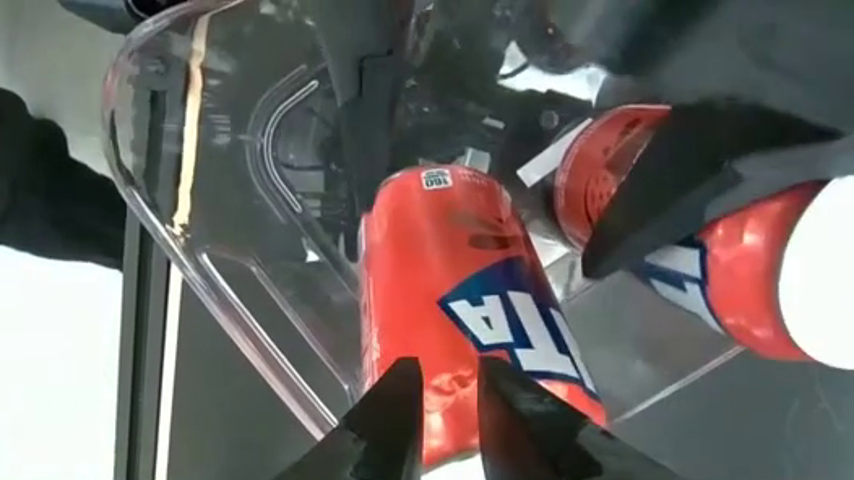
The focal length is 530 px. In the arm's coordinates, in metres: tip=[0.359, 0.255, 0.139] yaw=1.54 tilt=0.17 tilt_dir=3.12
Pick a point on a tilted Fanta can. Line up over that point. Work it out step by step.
Tilted Fanta can: pixel (476, 305)
Where the gripper would land: (440, 370)
Gap right in the image ≈ 0.009 m
Gap up in the image ≈ 0.012 m
Image right, in the arm's axes = (cos(yaw), sin(yaw)) = (cos(1.54), sin(1.54)) = (0.031, 1.000)
Image up, in the arm's axes = (-sin(yaw), cos(yaw)) = (-1.000, 0.031)
Move = gap right * image right + gap up * image up = 0.009 * (0.031, 1.000) + 0.012 * (-1.000, 0.031) = (-0.012, 0.009) m
Target = tip + move = (0.359, 0.255) + (-0.012, 0.009) = (0.347, 0.264) m
Distance to move = sqrt((-0.012)^2 + 0.009^2) = 0.015 m
Lined up before moving (within 0.02 m)? 0.015 < 0.02, so yes
